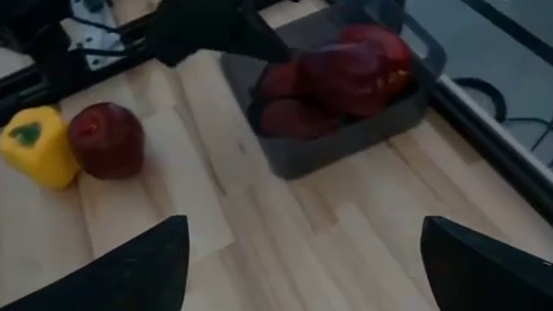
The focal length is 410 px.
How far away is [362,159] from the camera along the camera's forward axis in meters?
0.427

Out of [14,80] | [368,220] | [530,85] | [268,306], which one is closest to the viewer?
[268,306]

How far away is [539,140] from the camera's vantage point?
132.8cm

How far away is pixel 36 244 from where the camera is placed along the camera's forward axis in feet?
1.403

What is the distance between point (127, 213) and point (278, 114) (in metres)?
0.192

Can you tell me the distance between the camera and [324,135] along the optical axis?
1.261ft

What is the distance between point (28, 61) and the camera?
1.982 feet

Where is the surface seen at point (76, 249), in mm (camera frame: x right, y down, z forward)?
(-205, 96, 416)

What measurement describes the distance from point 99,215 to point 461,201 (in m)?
0.365

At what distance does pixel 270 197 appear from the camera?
417 millimetres

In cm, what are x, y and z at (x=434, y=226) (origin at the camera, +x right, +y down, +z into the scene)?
(3.9, 1.8, 10.2)

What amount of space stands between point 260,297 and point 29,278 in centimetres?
23.8

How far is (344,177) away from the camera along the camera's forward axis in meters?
0.418

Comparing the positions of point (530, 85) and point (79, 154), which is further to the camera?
point (530, 85)

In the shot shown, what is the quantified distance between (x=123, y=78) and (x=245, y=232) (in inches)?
11.79

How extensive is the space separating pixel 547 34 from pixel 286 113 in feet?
5.358

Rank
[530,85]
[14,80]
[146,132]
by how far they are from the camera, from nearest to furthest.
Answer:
[146,132] → [14,80] → [530,85]

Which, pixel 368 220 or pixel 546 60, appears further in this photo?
pixel 546 60

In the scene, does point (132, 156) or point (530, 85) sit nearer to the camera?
point (132, 156)

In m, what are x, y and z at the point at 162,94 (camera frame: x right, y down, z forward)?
(-0.145, -0.078, 0.527)

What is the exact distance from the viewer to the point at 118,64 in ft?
1.826

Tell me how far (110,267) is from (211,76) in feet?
1.566

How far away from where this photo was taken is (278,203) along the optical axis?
0.412 meters
